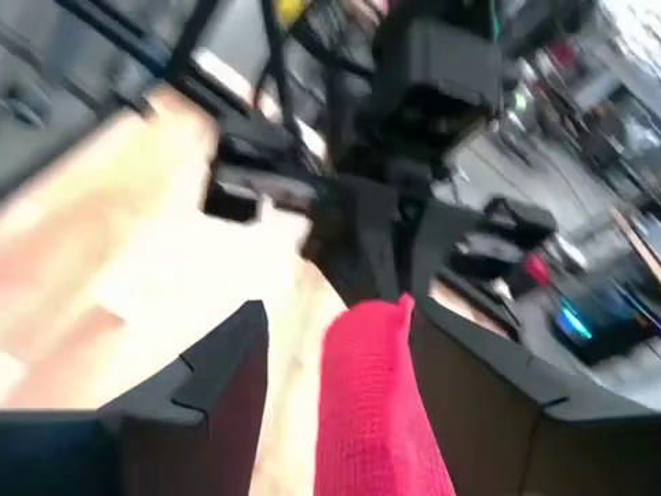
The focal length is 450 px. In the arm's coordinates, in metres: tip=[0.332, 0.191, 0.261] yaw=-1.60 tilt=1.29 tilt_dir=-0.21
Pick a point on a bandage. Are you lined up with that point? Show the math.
Bandage: pixel (371, 393)
Spot straight below the gripper: below the image
Error right in the image ≈ 0.029 m
Error up in the image ≈ 0.002 m
Image right, in the arm's axes = (cos(yaw), sin(yaw)) = (cos(-1.60), sin(-1.60)) = (-0.029, -1.000)
Image up, in the arm's axes = (-sin(yaw), cos(yaw)) = (1.000, -0.029)
Move = error right × image right + error up × image up = 0.029 × (-0.029, -1.000) + 0.002 × (1.000, -0.029) = (0.001, -0.029) m
Target = tip + move = (0.332, 0.191) + (0.001, -0.029) = (0.333, 0.162) m
Length of the move = √(0.001² + (-0.029)²) = 0.029 m
Lined up (within 0.02 m)? 0.029 ≥ 0.02, so no
